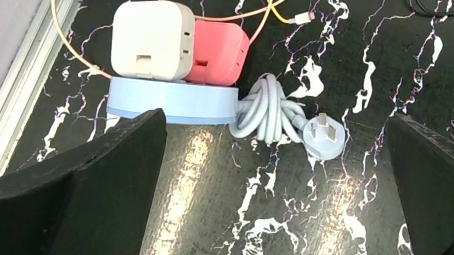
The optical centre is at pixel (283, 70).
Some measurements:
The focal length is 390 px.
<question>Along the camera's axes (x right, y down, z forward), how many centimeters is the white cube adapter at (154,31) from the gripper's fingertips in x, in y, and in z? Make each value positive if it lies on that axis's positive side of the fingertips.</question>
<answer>(-9.0, -4.7, 12.8)</answer>
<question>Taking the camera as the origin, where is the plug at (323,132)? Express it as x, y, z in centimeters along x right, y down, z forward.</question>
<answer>(3.4, 5.2, 32.8)</answer>
